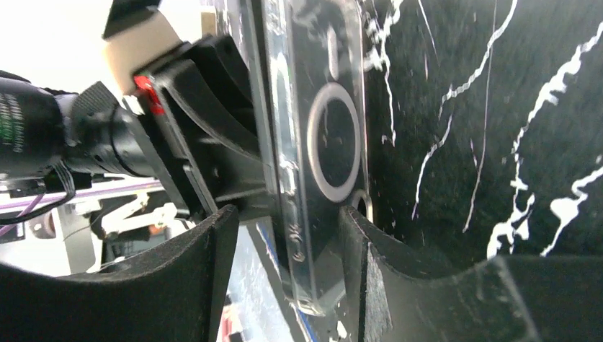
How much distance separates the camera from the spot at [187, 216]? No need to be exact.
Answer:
around 7 in
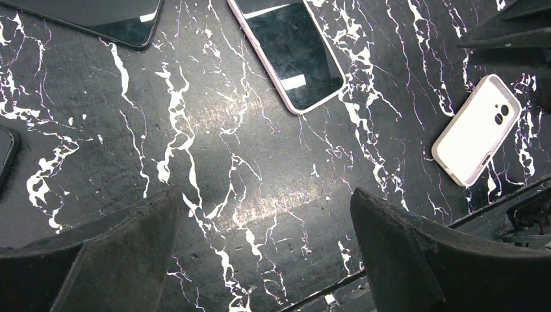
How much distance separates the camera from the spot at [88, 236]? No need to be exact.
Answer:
around 3 in
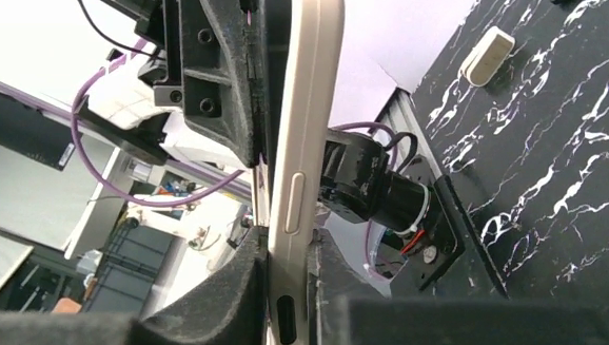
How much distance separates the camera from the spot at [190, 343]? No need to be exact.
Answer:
around 2 in
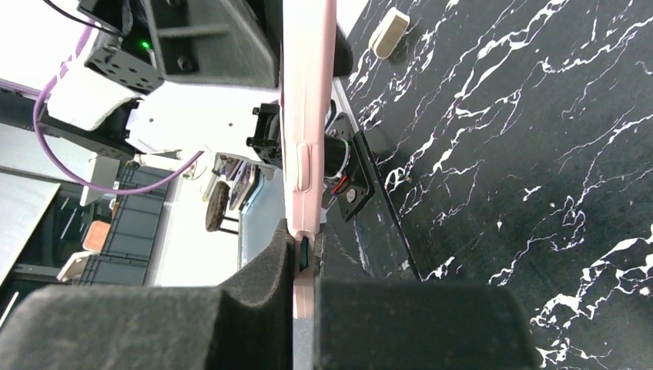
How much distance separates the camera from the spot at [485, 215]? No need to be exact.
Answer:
around 11 in
